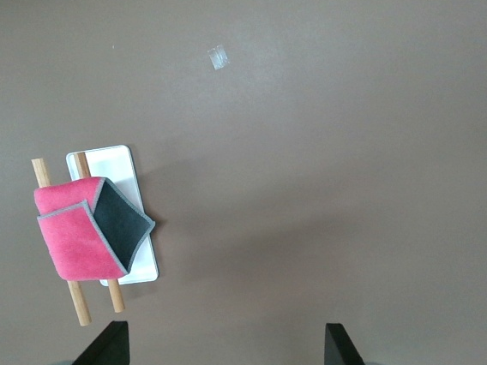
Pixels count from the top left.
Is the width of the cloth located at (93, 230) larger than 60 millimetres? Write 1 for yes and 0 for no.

1

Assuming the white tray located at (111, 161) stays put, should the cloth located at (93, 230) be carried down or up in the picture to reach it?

up

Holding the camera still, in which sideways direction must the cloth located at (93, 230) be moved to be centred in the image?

right

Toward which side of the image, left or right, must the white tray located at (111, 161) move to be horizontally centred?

right

